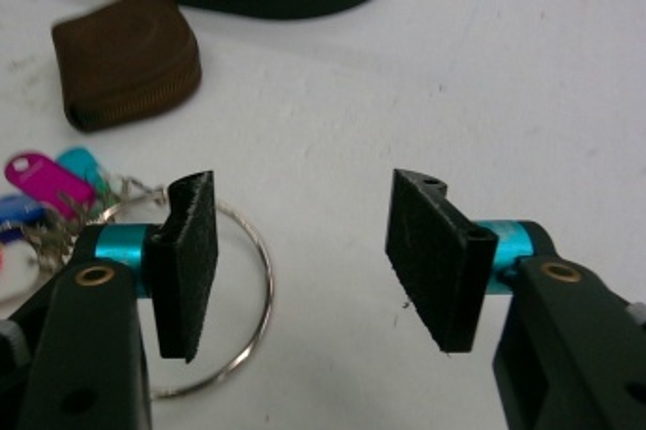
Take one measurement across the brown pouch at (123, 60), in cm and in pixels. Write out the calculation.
Real span ≈ 8.1 cm
Opposite edges: (60, 77), (197, 42)
Span in the image = sqrt((197 - 60)^2 + (77 - 42)^2) = 141 px
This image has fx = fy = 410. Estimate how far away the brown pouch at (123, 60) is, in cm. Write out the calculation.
Distance from the camera = focal length * real span / span in the image = 410 * 8.1 / 141 = 23.6 cm
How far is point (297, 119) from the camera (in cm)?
22.8
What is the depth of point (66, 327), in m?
0.061
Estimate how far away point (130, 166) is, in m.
0.222
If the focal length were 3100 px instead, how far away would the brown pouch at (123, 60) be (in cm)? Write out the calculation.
Distance from the camera = focal length * real span / span in the image = 3100 * 8.1 / 141 = 178.1 cm
